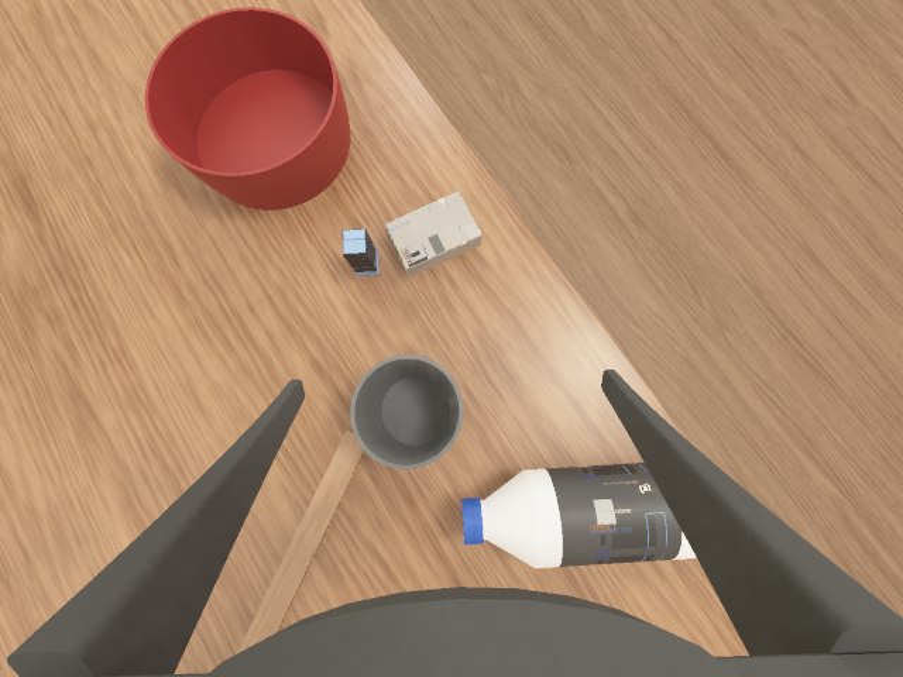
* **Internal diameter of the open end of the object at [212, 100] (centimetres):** 14.3 centimeters
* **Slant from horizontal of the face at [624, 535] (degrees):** 12 degrees
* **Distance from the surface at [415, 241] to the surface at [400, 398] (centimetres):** 12.8 centimeters
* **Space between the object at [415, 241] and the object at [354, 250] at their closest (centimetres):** 1.5 centimeters
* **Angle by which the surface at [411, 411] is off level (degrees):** 0 degrees
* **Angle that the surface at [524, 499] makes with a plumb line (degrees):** 43 degrees
